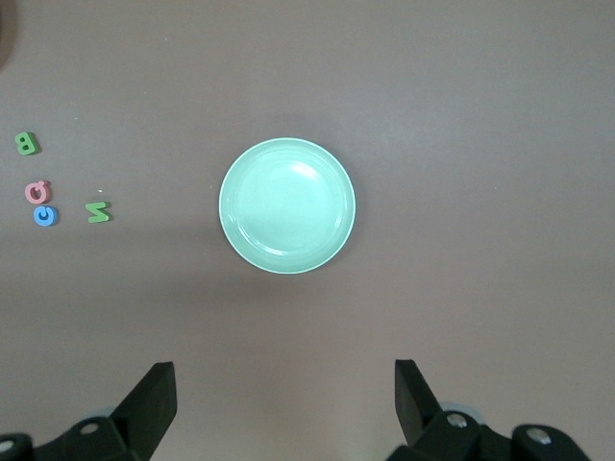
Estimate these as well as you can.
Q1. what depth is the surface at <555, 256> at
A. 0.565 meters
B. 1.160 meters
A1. A.

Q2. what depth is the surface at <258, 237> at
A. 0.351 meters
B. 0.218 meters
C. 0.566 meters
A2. C.

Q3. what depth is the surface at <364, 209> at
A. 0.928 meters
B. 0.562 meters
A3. B.

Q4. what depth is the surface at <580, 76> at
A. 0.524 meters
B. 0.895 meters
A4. A.

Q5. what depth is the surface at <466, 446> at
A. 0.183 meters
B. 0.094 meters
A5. B.

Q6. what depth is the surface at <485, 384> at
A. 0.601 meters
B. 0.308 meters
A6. A.

